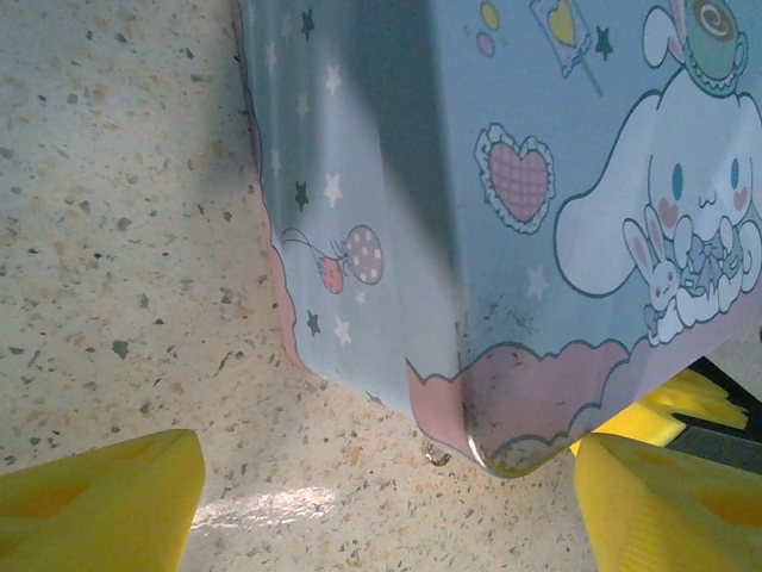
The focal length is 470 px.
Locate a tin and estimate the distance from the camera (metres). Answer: 393,179, 0.077 m
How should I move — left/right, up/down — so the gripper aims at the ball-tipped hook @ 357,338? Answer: There isn't a ball-tipped hook in this view.
